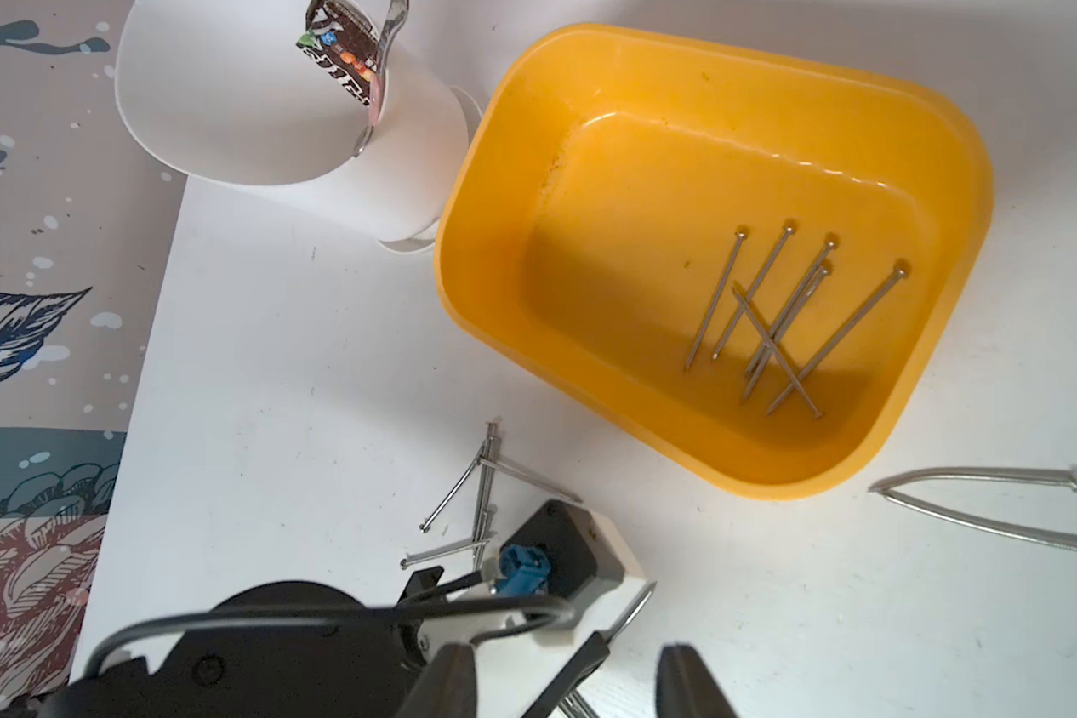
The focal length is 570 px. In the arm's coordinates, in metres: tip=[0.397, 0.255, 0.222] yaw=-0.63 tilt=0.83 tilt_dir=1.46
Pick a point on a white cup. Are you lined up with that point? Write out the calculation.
White cup: pixel (233, 109)
Going straight down, the gripper lands at: (772, 555)
Error right in the image ≈ -0.265 m
Error up in the image ≈ 0.228 m
Image right, in the arm's axes = (cos(yaw), sin(yaw)) = (cos(-0.63), sin(-0.63)) = (0.808, -0.589)
Image up, in the arm's axes = (-sin(yaw), cos(yaw)) = (0.589, 0.808)
Move = error right · image right + error up · image up = -0.265 · (0.808, -0.589) + 0.228 · (0.589, 0.808) = (-0.080, 0.340) m
Target = tip + move = (0.397, 0.255) + (-0.080, 0.340) = (0.317, 0.595) m
Length of the move = √((-0.080)² + 0.340²) = 0.349 m
Lined up (within 0.02 m)? 0.349 ≥ 0.02, so no
